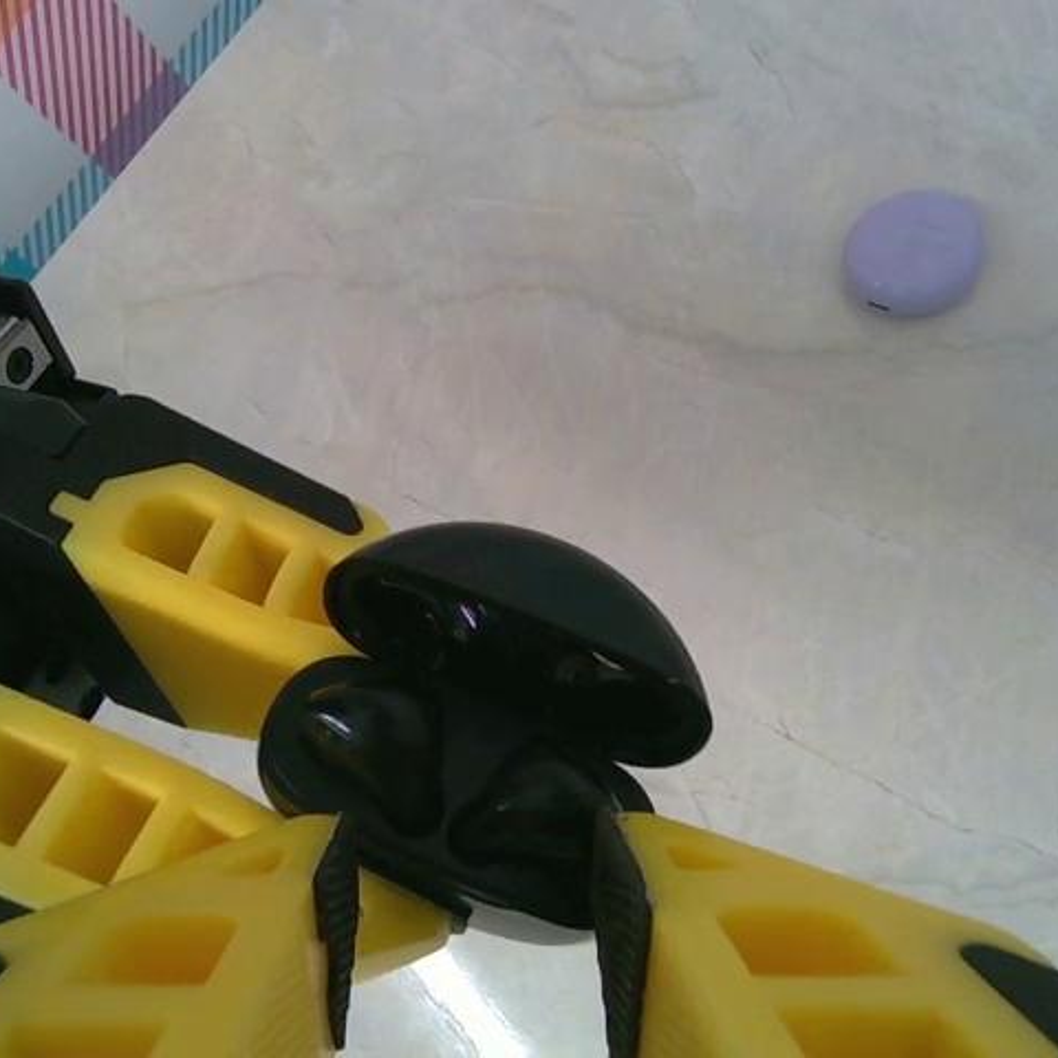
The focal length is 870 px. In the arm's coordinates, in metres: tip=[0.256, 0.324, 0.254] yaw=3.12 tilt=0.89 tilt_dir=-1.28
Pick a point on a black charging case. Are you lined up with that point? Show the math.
Black charging case: pixel (503, 640)
Going straight down, the gripper lands at: (485, 859)
Offset right in the picture ≈ 0.005 m
Offset up in the picture ≈ 0.023 m
Picture right, in the arm's axes = (cos(yaw), sin(yaw)) = (cos(3.12), sin(3.12)) = (-1.000, 0.022)
Picture up, in the arm's axes = (-sin(yaw), cos(yaw)) = (-0.022, -1.000)
Move = offset right * picture right + offset up * picture up = 0.005 * (-1.000, 0.022) + 0.023 * (-0.022, -1.000) = (-0.006, -0.023) m
New position = tip + move = (0.256, 0.324) + (-0.006, -0.023) = (0.250, 0.301) m
Length of the move = sqrt((-0.006)^2 + (-0.023)^2) = 0.024 m
Lined up (within 0.02 m)? 0.024 >= 0.02, so no
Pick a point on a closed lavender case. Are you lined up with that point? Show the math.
Closed lavender case: pixel (913, 250)
Going straight down, the gripper lands at: (485, 859)
Offset right in the picture ≈ 0.098 m
Offset up in the picture ≈ 0.217 m
Picture right, in the arm's axes = (cos(yaw), sin(yaw)) = (cos(3.12), sin(3.12)) = (-1.000, 0.022)
Picture up, in the arm's axes = (-sin(yaw), cos(yaw)) = (-0.022, -1.000)
Move = offset right * picture right + offset up * picture up = 0.098 * (-1.000, 0.022) + 0.217 * (-0.022, -1.000) = (-0.103, -0.215) m
New position = tip + move = (0.256, 0.324) + (-0.103, -0.215) = (0.153, 0.109) m
Length of the move = sqrt((-0.103)^2 + (-0.215)^2) = 0.238 m
Lined up (within 0.02 m)? 0.238 >= 0.02, so no
